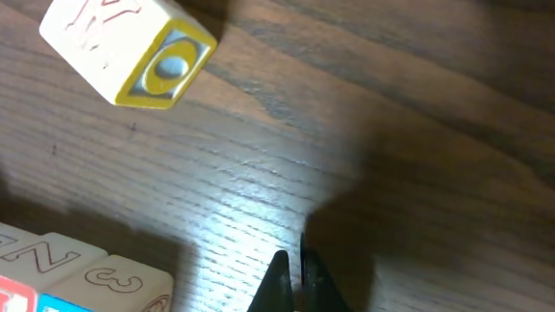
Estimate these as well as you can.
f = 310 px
The estimated depth of point (x=44, y=253) from the camera is 0.118 metres.
The estimated depth of point (x=321, y=155) from the camera is 0.102 metres.
Point (x=224, y=53) appears at a camera distance of 0.107 metres.
Comparing how far point (x=203, y=97) and point (x=22, y=212) are from the camera, the farther is point (x=22, y=212).
The real-world distance between point (x=203, y=97) and point (x=22, y=212) is approximately 0.099 metres.
The distance between the camera and point (x=169, y=25) comes out to 0.081 metres.
